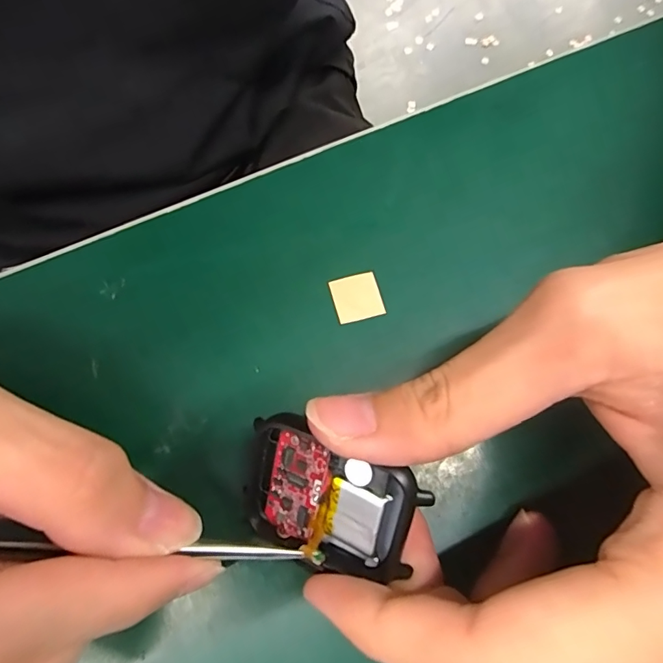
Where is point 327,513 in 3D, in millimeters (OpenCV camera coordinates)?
(-1, 47, 123)

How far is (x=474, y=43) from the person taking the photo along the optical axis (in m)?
1.135

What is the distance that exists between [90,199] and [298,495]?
29.2cm

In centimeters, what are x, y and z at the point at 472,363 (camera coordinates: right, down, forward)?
(3.2, 0.7, 10.6)

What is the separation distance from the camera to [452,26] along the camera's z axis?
3.761 feet

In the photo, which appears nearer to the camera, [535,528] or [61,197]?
[535,528]

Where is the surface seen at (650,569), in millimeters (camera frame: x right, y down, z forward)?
(51, 38, 76)

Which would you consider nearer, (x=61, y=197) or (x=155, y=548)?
(x=155, y=548)

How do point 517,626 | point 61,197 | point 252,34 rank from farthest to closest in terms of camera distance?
1. point 61,197
2. point 252,34
3. point 517,626

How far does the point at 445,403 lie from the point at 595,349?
32mm

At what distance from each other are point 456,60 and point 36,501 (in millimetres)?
1268

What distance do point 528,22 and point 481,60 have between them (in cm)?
19.3

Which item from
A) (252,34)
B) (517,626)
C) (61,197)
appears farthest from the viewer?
(61,197)

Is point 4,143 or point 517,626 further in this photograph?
point 4,143

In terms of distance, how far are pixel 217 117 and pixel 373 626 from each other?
1.047ft

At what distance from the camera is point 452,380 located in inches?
4.20

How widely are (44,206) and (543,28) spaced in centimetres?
127.9

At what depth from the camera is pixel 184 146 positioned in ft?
1.079

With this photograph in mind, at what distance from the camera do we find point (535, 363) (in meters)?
0.101

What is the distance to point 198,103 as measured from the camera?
313 millimetres

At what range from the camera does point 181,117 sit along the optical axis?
1.037 feet

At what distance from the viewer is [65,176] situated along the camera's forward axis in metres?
0.314

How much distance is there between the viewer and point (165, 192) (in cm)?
34.2
